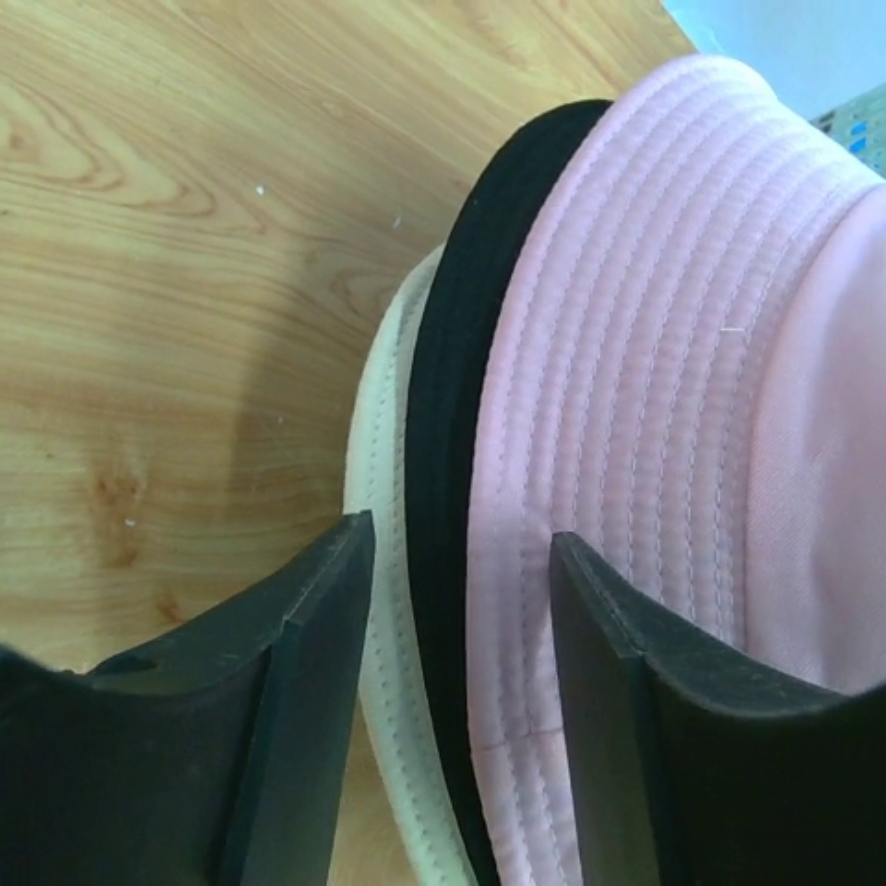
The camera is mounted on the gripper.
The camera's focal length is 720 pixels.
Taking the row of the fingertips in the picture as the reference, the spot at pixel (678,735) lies below it.
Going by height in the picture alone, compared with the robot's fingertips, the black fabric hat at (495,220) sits higher.
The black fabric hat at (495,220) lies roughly 75 mm from the fingertips.
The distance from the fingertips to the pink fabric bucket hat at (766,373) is 69 mm.
